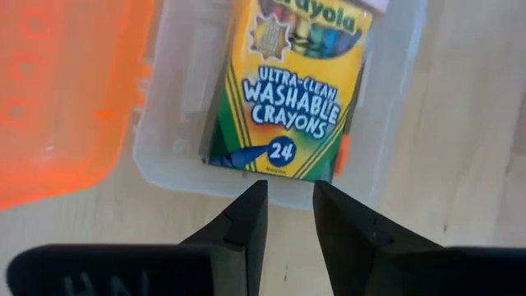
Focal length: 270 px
how far forward must the claw go to be level with the orange lid
A: 9.6 centimetres B: 4.9 centimetres C: 18.8 centimetres
B
Tell me the up/down offset of the orange lid relative to the end effector's line of sight in the wrist image.
A: 4.8 centimetres up B: 4.8 centimetres down
A
distance camera the yellow-green crayon box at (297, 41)
A: 3.2 centimetres B: 13.5 centimetres C: 6.6 centimetres
B
How should the TCP move vertically in its camera image, up or down, to point straight at the yellow-green crayon box?
A: up B: down
A
The orange lid — left of the gripper or not?
A: No B: Yes
B
lateral offset of the yellow-green crayon box from the gripper fingers, in cm?
0.6 centimetres right
